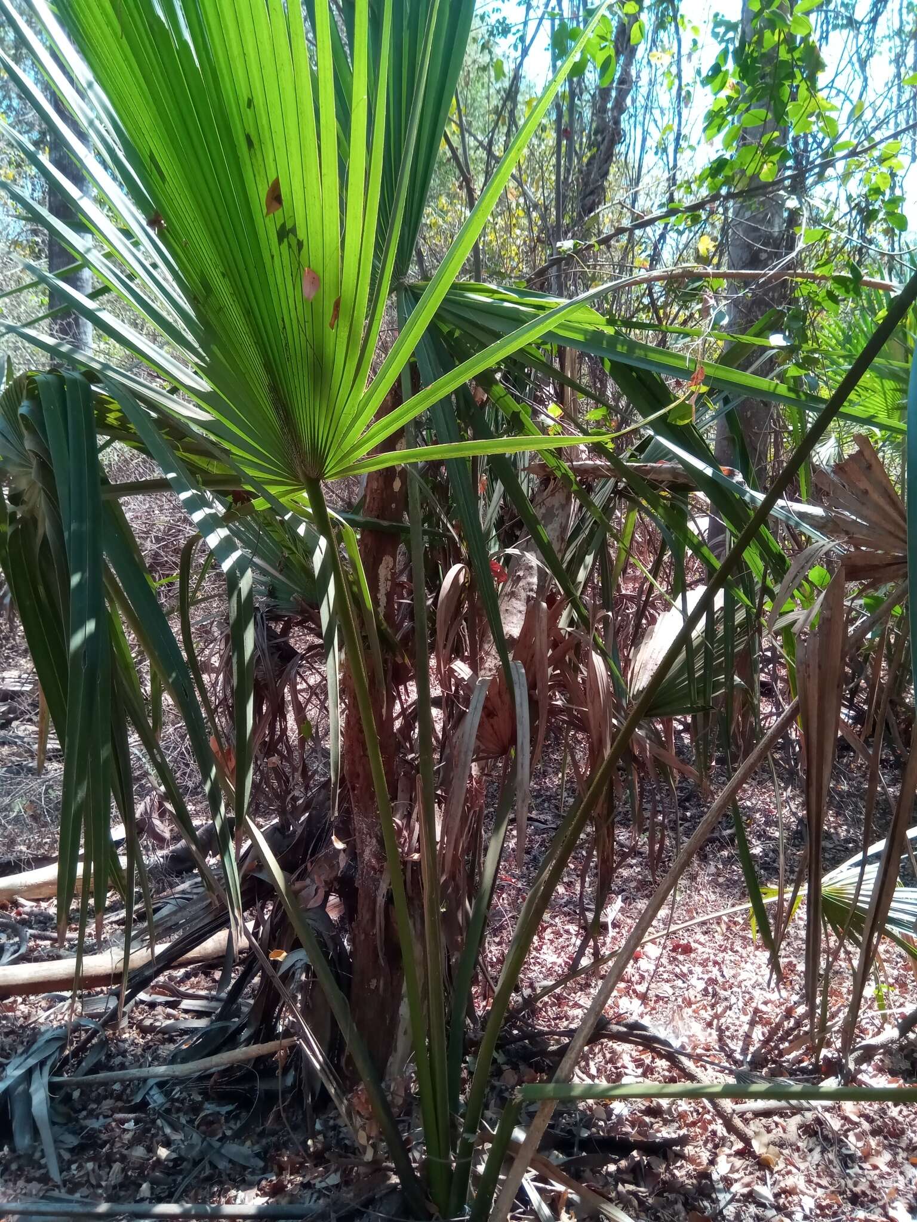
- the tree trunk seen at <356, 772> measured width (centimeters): 11
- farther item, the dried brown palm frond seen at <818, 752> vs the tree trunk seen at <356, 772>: tree trunk
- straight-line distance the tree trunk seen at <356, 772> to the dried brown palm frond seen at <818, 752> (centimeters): 107
